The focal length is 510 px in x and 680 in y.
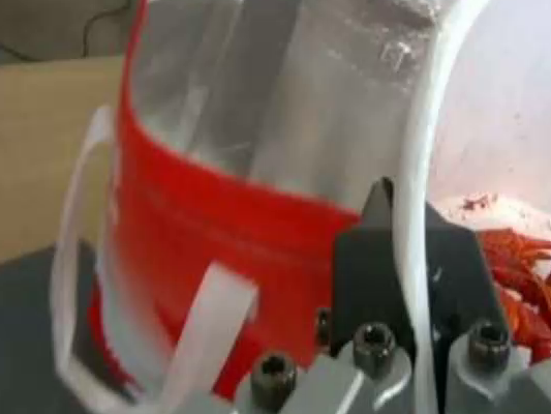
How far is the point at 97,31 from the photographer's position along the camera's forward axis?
2.483 metres

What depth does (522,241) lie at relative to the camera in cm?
21.0

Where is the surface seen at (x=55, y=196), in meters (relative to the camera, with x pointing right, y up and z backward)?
(-0.242, 0.009, -0.606)

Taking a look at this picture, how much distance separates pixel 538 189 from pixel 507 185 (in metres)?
0.016

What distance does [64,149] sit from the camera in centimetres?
66.1

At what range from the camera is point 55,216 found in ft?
1.937

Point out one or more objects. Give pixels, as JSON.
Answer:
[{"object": "white strap handle", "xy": [64, 281]}, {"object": "takeout bag", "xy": [196, 205]}]

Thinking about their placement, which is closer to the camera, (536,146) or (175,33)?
(536,146)

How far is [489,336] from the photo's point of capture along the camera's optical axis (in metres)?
0.095

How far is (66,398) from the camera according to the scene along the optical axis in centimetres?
46.5

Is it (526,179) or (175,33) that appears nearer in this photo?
(526,179)

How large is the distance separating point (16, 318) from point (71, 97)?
0.300m

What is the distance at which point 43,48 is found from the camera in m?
2.252

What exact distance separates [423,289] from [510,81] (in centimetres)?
11.5

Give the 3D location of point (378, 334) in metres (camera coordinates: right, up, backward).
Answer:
(0.021, -0.019, -0.099)

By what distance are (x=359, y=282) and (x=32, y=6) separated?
8.648 ft

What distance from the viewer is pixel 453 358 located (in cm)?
9.5
